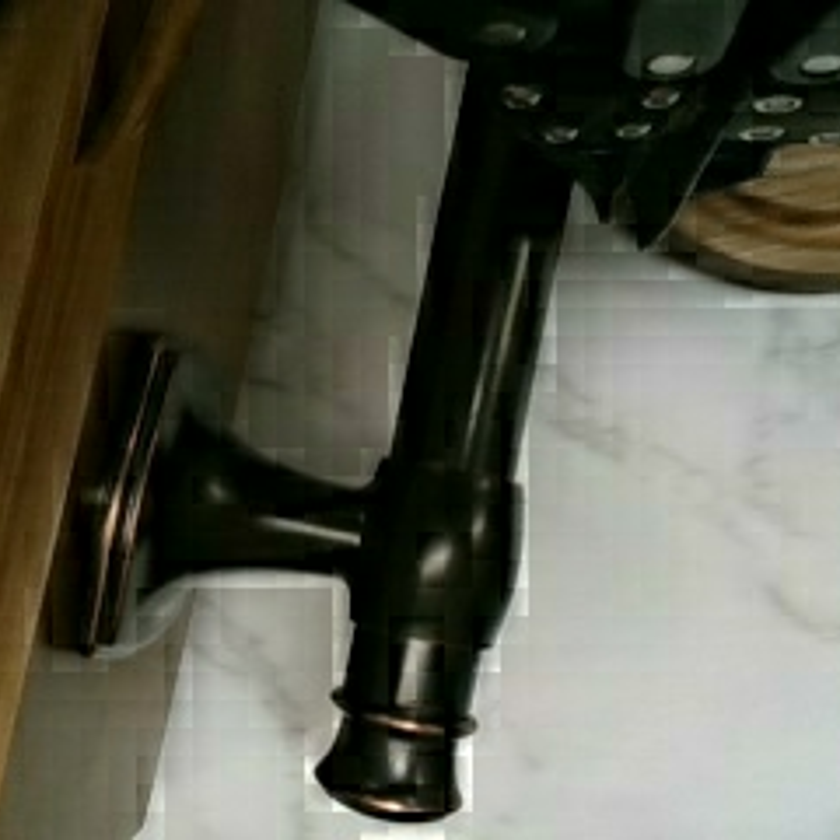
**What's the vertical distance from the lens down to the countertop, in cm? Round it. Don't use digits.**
Twenty-six centimetres.

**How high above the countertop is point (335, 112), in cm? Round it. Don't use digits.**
Zero centimetres.

